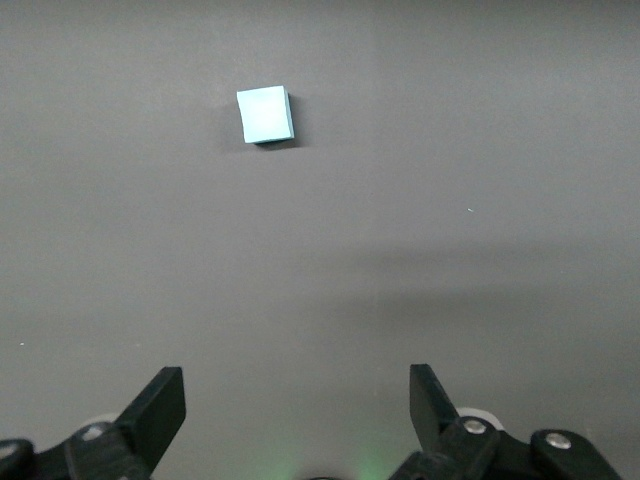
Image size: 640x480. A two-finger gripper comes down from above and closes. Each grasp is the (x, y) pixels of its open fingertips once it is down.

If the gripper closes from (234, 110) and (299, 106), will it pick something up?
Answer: Yes

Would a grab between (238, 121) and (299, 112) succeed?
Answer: Yes

